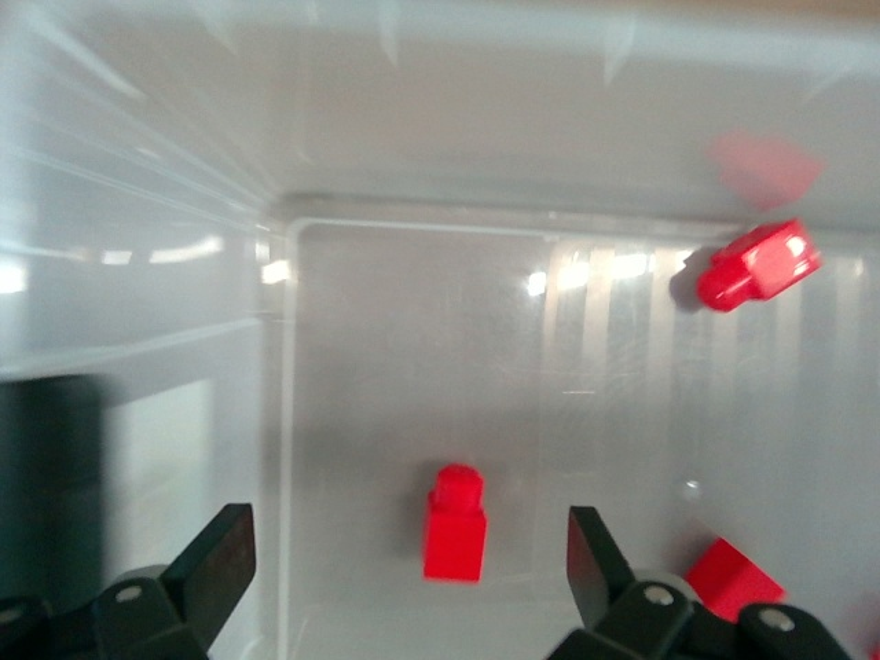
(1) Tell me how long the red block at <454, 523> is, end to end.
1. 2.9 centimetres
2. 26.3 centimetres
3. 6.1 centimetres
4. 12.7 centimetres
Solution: 3
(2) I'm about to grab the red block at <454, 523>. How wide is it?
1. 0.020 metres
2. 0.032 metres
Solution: 2
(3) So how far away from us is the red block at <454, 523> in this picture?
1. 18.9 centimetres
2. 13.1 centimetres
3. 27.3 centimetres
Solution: 3
